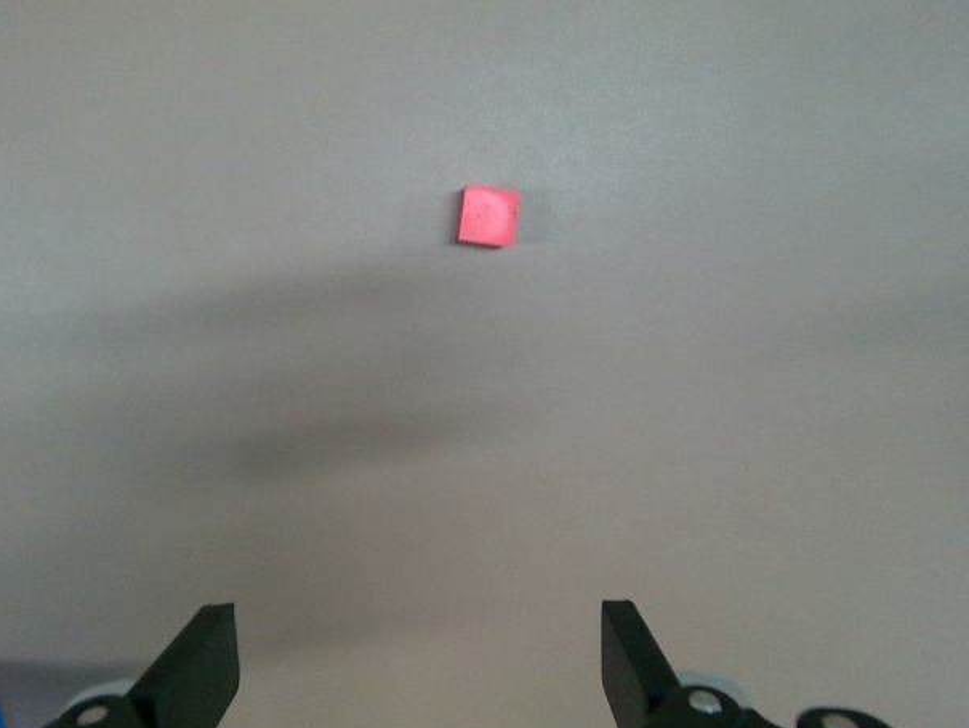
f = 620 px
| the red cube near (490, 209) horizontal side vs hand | Right |
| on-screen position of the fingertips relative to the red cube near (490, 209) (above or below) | Below |
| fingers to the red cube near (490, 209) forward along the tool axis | 25.7 cm |
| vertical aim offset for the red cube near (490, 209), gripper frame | Up by 14.7 cm |
